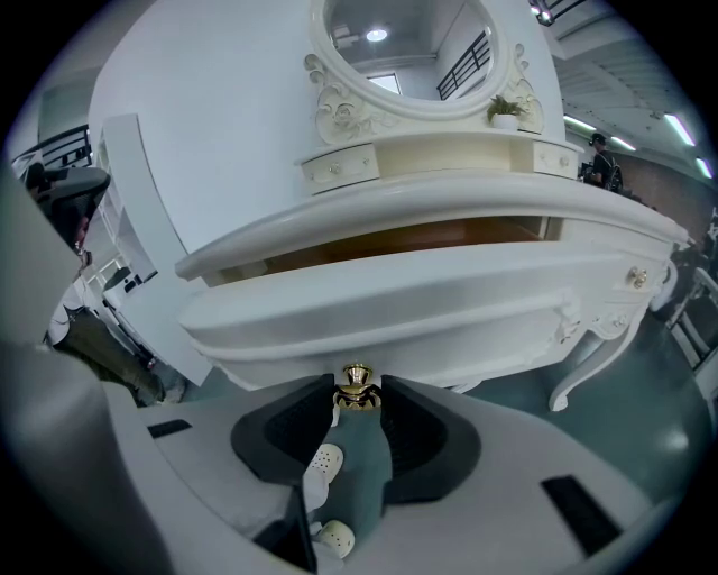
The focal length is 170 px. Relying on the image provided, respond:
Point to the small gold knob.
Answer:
(357, 384)

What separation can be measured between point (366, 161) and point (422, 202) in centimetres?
31.2

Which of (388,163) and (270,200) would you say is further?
(270,200)

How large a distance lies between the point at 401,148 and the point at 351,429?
0.91m

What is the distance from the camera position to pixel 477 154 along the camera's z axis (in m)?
0.31

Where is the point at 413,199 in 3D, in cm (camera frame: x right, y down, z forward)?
(3.3, -5.8, 9.6)

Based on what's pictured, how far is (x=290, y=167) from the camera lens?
47.9cm

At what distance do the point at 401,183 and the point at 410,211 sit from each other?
0.063 feet

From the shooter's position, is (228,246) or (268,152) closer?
(228,246)

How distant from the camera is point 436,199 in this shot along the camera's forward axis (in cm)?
9.5

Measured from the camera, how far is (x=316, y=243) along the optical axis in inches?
4.74

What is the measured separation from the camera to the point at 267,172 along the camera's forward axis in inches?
19.36

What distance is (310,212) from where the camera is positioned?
10.7 centimetres

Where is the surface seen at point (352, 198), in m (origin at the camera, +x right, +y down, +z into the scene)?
(-0.005, -0.060, 0.101)

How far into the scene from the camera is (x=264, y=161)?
18.32 inches

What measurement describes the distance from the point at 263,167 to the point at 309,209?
2.054ft

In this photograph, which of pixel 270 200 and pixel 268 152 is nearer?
pixel 268 152

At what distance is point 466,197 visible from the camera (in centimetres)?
9.3
